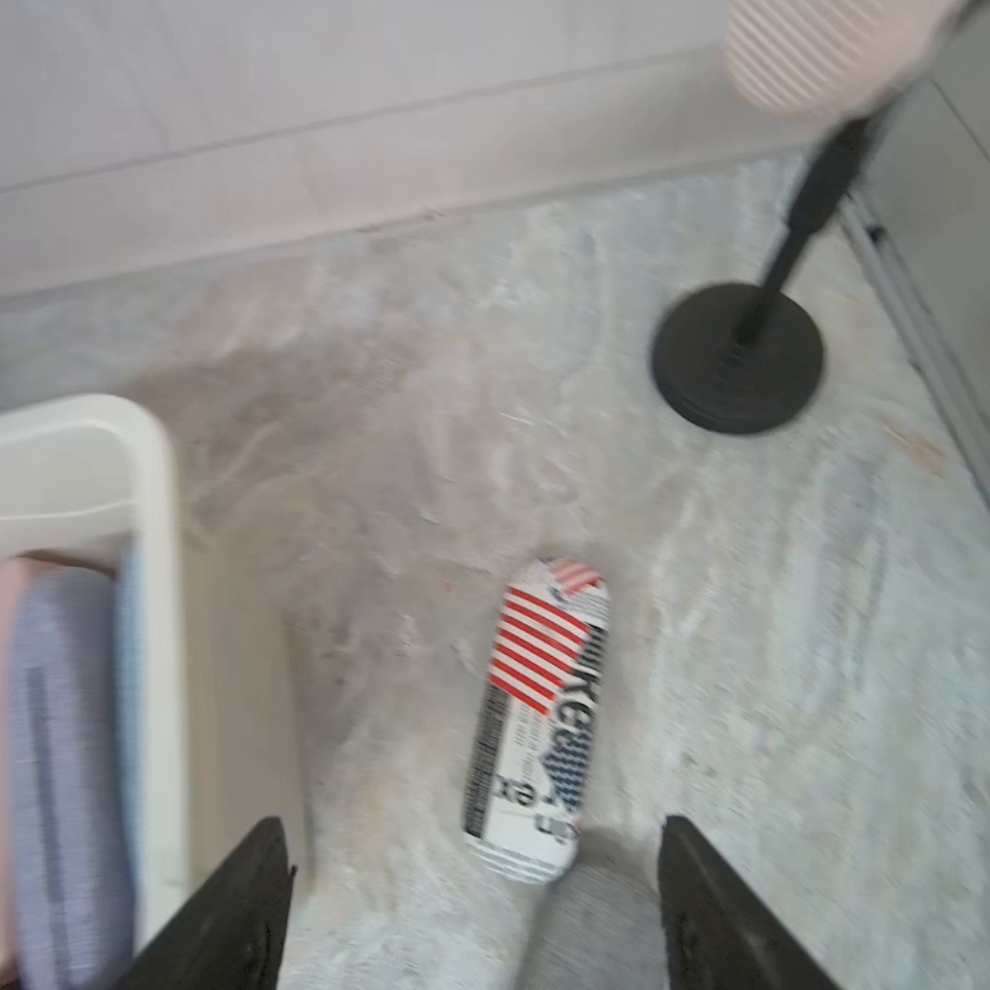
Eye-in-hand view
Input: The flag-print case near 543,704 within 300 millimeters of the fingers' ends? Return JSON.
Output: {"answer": true}
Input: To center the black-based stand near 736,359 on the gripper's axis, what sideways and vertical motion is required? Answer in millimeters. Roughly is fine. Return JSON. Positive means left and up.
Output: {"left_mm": -182, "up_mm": 13}
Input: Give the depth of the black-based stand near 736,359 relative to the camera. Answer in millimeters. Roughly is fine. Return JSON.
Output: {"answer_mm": 379}
